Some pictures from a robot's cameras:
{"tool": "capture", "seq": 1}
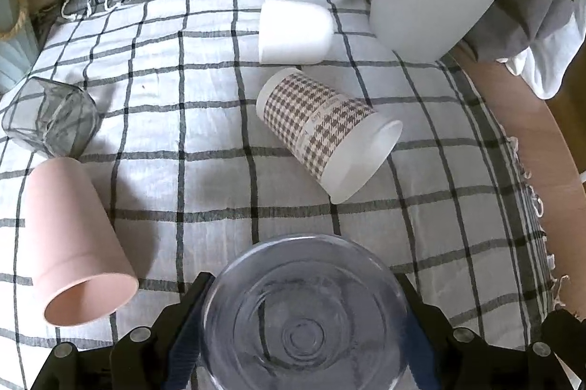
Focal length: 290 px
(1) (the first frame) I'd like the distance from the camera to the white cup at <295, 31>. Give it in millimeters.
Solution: Approximately 223 millimetres
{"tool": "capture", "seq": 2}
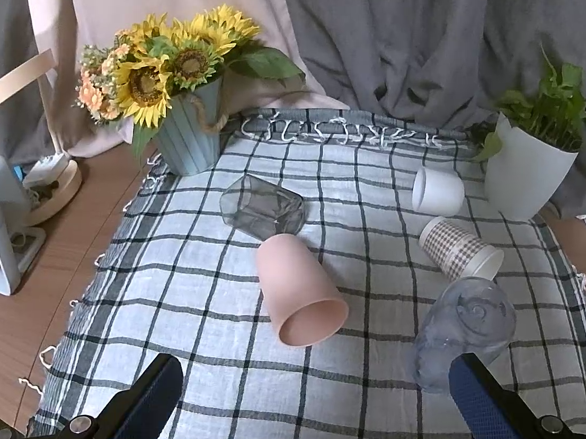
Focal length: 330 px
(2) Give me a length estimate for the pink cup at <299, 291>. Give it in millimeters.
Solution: Approximately 122 millimetres
